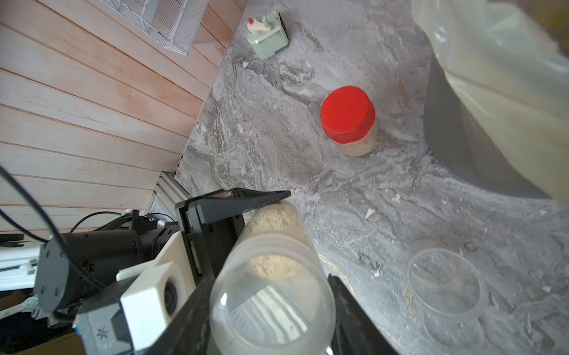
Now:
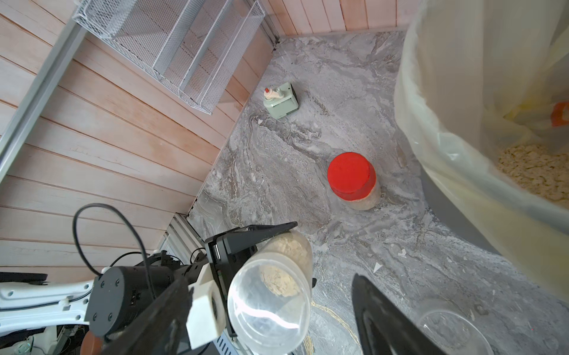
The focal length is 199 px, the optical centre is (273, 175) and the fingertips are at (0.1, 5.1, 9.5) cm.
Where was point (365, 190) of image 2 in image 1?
[361, 131]
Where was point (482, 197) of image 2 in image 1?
[529, 106]
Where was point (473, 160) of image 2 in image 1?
[534, 39]
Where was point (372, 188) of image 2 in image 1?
[369, 129]
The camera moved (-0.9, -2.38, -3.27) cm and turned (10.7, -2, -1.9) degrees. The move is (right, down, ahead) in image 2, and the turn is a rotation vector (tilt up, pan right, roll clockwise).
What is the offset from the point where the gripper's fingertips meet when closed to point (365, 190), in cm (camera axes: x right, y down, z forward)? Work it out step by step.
Same point in image 1: (361, 131)
Lens distortion: small, but non-square pixels can throw off triangulation
Estimated depth ≈ 30.0 cm
Right of the camera = (x - centre x) · depth / focal length = (365 - 273) · 30.0 / 199 = 13.9 cm
Down from the camera = (y - centre y) · depth / focal length = (190 - 175) · 30.0 / 199 = 2.3 cm
From the fingertips = (right, down, depth) - fingertips = (13.9, 2.3, 30.0) - (0.1, 5.1, 9.5) = (13.8, -2.8, 20.5) cm
Is that point where the fingertips would close? no
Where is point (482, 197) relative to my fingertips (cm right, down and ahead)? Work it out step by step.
Same point in image 1: (529, 106)
Lens distortion: small
Without the rotation = (529, 106) rotated by (-10.7, 2, 1.9) degrees = (538, 152)
Disparity in x = 538 - 482 = 56 px
Pixels from centre = 538 - 273 = 265 px
Depth = (focal length · move right - pixels from centre · move ahead) / disparity = (199 · (-0.9) - 265 · (-3.27)) / 56 = (-179.1 - (-866.55)) / 56 = 687.45 / 56 = 12.3 cm
Right of the camera = (x - centre x) · depth / focal length = (482 - 273) · 12.3 / 199 = 12.9 cm
Down from the camera = (y - centre y) · depth / focal length = (197 - 175) · 12.3 / 199 = 1.4 cm
From the fingertips = (right, down, depth) - fingertips = (12.9, 1.4, 12.3) - (0.1, 5.1, 9.5) = (12.8, -3.7, 2.8) cm
Is that point where the fingertips would close? no
